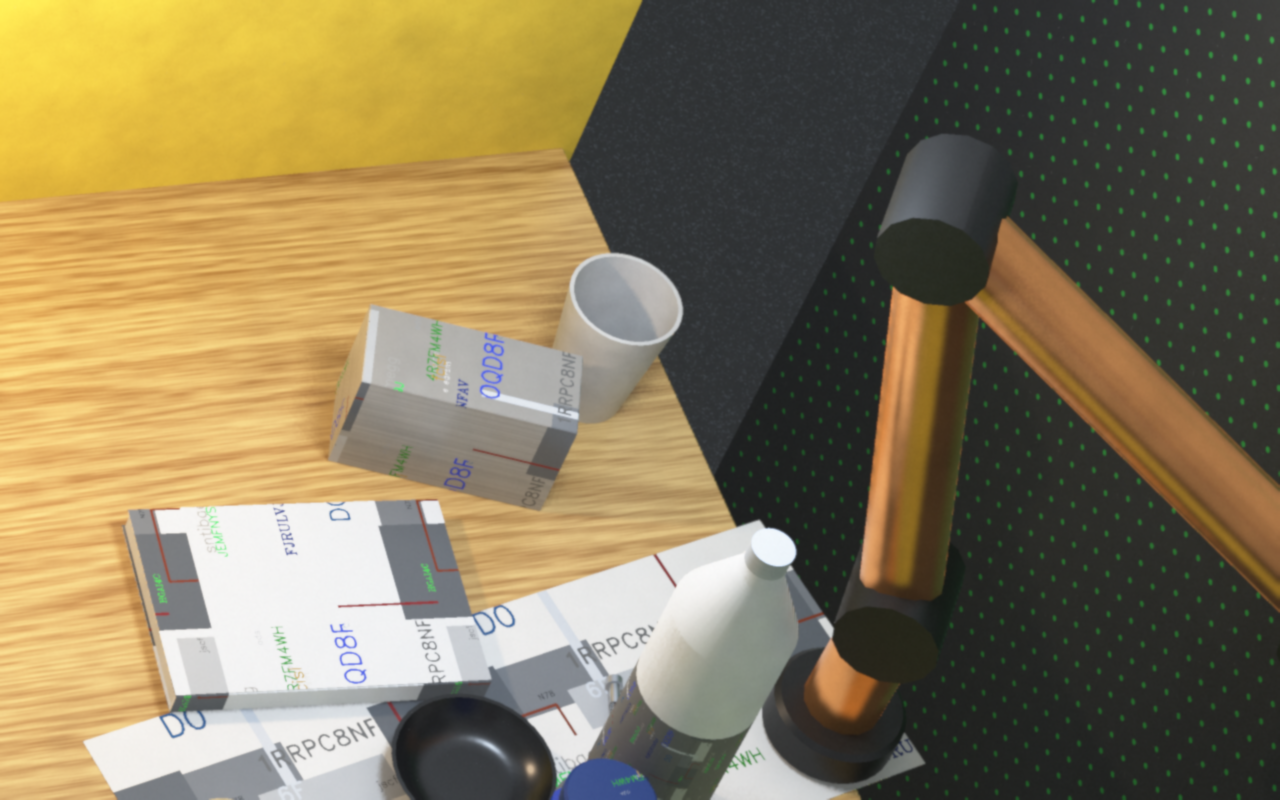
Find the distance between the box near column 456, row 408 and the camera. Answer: ~12.2 ft
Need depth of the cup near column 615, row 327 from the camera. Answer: ~12.7 ft
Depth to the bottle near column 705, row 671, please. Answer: ~11.4 ft
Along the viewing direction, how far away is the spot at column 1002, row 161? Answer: ~11.1 ft
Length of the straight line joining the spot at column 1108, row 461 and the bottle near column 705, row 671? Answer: ~2.0 ft
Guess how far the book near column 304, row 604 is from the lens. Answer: ~12.0 ft
